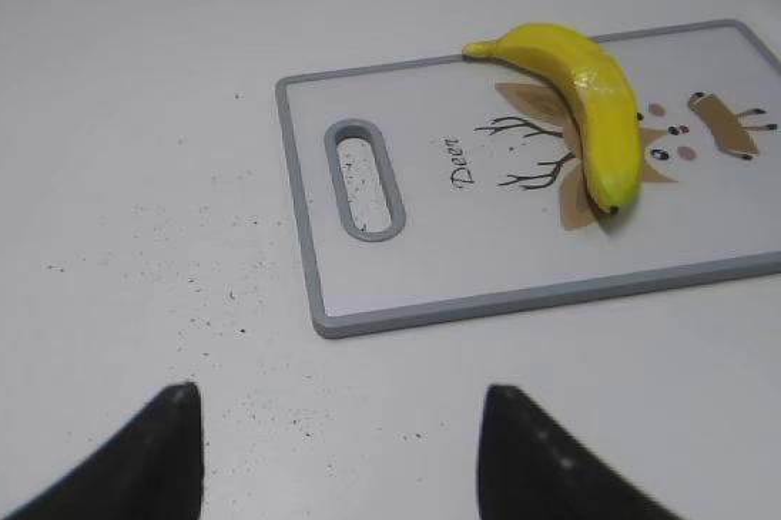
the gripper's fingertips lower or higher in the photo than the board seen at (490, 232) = Lower
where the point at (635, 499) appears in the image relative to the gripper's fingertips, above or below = Below
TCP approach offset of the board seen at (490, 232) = 309 millimetres
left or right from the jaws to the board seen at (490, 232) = Right
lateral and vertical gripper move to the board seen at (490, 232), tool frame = Right: 96 millimetres, down: 68 millimetres
